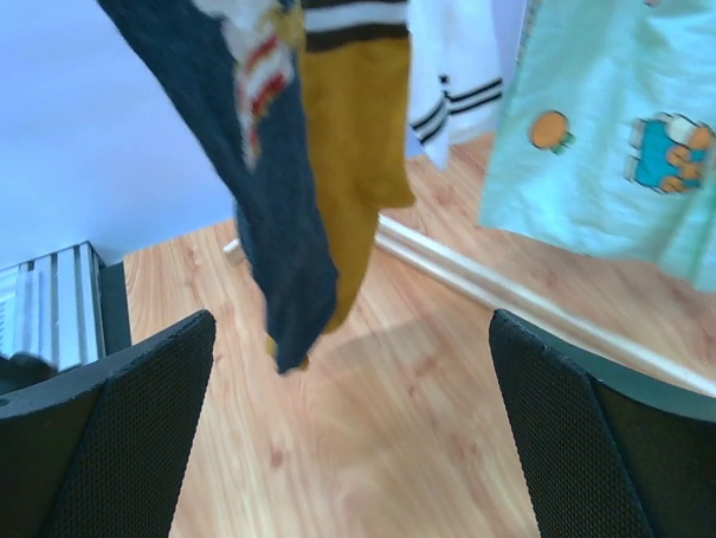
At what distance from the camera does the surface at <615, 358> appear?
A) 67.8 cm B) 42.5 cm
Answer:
B) 42.5 cm
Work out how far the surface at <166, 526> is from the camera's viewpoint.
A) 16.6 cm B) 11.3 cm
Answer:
B) 11.3 cm
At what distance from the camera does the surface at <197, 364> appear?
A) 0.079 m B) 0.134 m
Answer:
B) 0.134 m
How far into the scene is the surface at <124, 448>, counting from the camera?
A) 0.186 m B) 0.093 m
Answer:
B) 0.093 m
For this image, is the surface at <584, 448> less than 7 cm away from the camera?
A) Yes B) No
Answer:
B) No
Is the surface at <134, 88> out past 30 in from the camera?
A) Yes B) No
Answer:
B) No
